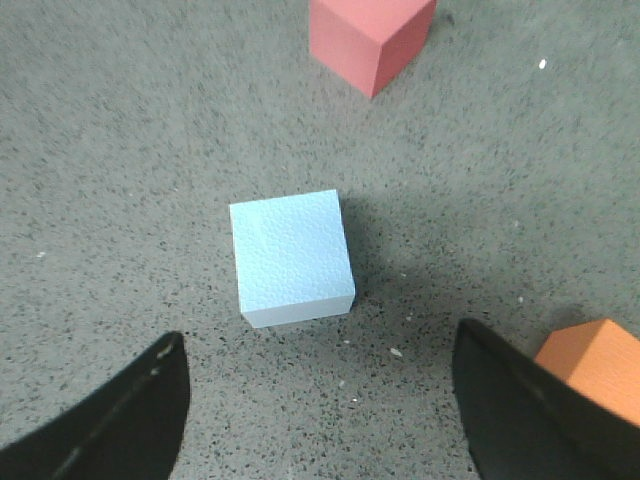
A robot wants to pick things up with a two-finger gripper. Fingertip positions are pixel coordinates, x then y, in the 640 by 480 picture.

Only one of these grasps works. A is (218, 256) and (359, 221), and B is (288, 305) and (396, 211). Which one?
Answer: A

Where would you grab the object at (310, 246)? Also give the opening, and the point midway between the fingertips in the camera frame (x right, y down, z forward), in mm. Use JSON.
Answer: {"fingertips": [[223, 274], [361, 252]], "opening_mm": 82, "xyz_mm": [-14, 21, 290]}

